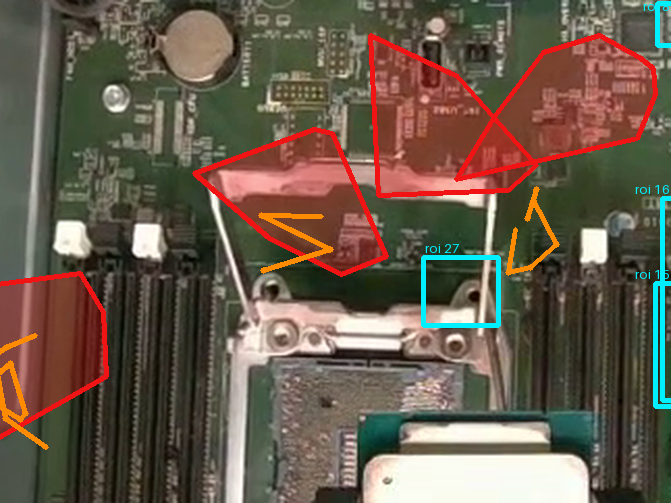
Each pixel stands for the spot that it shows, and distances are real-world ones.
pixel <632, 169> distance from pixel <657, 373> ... 5.5 centimeters.
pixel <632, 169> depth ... 21.8 centimeters.
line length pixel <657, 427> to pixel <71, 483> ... 15.8 centimeters.
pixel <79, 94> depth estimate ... 23.9 centimeters.
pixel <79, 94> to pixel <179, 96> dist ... 2.8 centimeters.
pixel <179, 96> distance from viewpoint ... 23.5 centimeters.
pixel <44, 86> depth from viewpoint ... 23.4 centimeters.
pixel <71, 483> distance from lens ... 23.5 centimeters.
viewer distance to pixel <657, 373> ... 21.2 centimeters.
